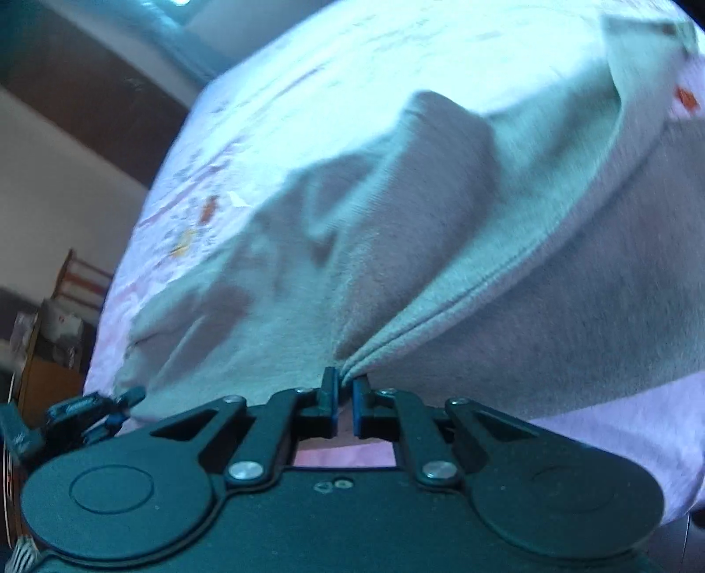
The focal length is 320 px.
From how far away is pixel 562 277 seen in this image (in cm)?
13.0

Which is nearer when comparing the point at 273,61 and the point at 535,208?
the point at 535,208

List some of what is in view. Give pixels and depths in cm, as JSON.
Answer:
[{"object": "pants", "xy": [441, 229], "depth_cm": 16.0}]

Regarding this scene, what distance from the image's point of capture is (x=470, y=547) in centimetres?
3.7

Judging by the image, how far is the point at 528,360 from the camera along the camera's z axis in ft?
0.431

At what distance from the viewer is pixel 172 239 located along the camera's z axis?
0.537 meters

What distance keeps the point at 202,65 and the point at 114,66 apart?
2.258 ft

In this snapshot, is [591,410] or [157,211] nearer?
[591,410]

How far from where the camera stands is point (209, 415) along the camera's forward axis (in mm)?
78

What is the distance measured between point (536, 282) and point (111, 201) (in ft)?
8.711

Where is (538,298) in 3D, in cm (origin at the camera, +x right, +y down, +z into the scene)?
(9.0, 0.0, 13.4)

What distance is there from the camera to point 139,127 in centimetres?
164.2

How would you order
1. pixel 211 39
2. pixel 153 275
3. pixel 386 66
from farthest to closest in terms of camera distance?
pixel 211 39
pixel 153 275
pixel 386 66

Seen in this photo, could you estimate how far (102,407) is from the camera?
24.4 cm

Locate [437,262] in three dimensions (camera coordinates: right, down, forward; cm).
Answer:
(4.5, -1.8, 15.7)

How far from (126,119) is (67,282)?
112.4 cm

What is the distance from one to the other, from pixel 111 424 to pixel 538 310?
364mm

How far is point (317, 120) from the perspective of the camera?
0.383 m
